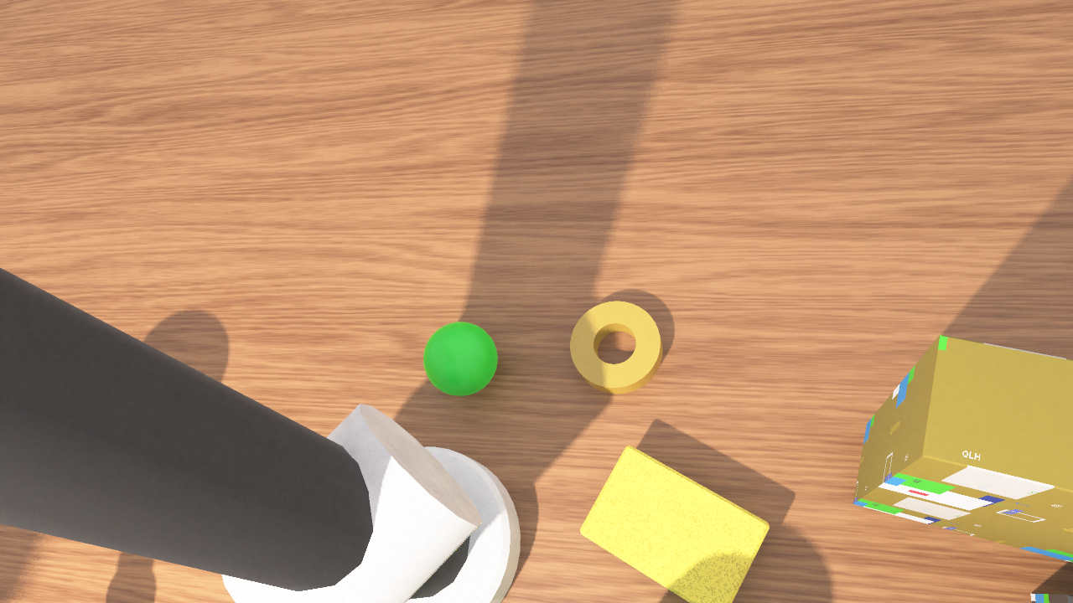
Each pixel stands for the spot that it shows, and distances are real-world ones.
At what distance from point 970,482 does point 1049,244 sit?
0.279 metres

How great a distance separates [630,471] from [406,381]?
0.206 metres

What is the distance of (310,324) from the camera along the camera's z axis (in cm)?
64.3

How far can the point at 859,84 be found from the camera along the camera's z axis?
0.596 m

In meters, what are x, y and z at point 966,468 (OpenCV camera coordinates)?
(0.179, 0.069, 0.306)

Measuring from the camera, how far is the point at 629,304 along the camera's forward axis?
0.557 metres

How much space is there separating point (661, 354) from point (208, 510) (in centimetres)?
34.7

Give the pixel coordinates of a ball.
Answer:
(460,358)

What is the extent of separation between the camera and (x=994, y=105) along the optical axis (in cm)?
56.2

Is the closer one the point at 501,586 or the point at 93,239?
the point at 501,586

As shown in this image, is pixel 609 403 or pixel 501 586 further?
pixel 609 403

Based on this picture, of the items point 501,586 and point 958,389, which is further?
point 501,586

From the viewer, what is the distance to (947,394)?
315mm

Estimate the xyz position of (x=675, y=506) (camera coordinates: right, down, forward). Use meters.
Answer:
(0.091, 0.134, 0.482)

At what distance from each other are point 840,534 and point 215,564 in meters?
0.379

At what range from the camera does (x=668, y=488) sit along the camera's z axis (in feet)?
1.597

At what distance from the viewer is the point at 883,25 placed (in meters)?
0.609

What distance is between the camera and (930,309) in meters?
0.521
